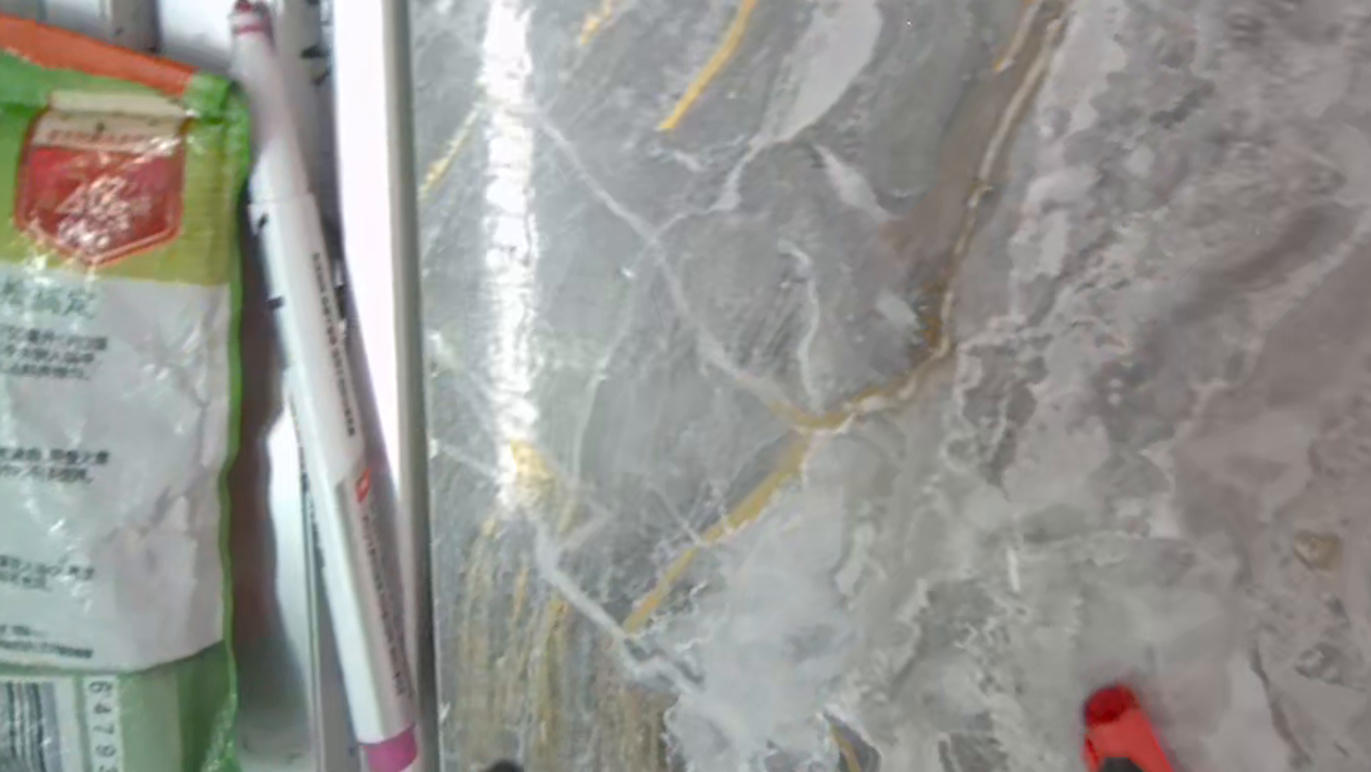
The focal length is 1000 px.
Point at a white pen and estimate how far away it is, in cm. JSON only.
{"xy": [296, 248], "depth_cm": 17.0}
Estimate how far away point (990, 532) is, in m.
0.183
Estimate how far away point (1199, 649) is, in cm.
18.5
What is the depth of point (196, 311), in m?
0.165
